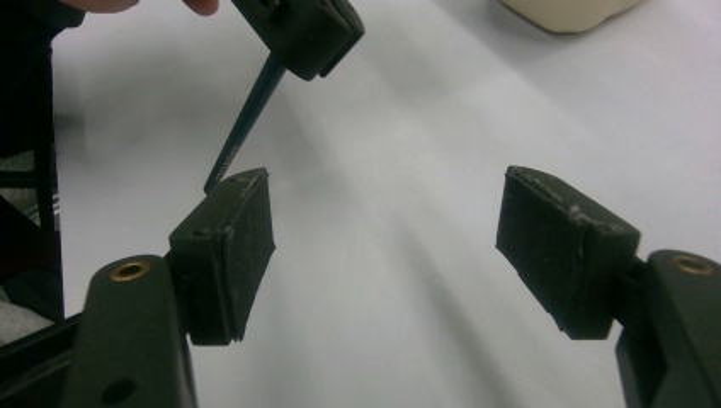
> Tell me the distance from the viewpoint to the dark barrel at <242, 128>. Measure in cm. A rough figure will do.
roughly 15 centimeters
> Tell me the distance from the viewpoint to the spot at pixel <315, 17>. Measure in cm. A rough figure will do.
roughly 11 centimeters
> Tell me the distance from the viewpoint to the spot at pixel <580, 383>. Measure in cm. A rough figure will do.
roughly 13 centimeters
